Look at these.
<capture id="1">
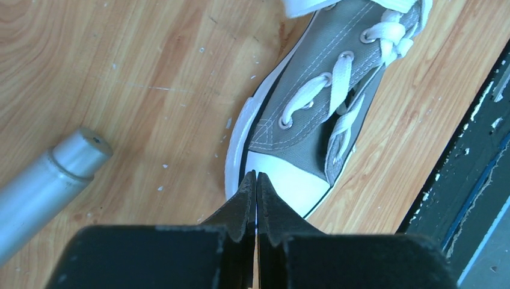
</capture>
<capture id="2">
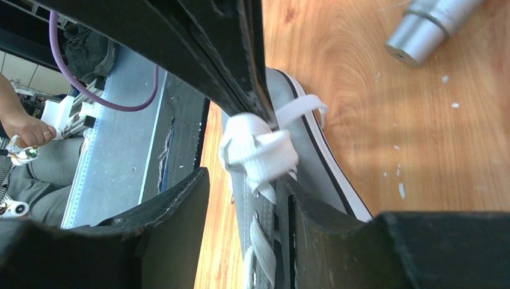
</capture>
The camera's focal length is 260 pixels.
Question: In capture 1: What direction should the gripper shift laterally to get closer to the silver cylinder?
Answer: left

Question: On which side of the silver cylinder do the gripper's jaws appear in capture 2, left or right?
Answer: left

